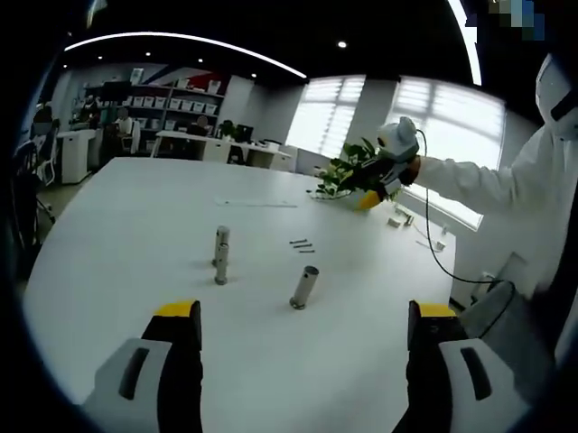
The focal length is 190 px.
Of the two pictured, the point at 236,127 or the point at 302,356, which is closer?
the point at 302,356

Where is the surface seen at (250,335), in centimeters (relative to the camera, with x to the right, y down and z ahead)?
(-5.8, 13.2, 18.5)

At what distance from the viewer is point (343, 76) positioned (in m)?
2.912

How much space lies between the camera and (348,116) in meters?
2.947

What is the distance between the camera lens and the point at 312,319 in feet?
0.776

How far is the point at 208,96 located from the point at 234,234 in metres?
5.220

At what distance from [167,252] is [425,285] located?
584mm

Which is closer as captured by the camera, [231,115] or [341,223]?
[341,223]

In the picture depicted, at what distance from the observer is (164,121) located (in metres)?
3.377

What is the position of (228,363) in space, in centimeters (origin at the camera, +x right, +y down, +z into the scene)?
(-7.4, 14.4, 14.1)

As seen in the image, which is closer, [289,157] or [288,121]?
[289,157]

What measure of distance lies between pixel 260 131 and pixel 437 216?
490.4 cm

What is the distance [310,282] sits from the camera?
23.2cm

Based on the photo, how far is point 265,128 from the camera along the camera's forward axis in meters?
4.849

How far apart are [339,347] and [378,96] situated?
325.6 centimetres

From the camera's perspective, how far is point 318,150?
3483mm

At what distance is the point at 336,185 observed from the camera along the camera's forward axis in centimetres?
89.1
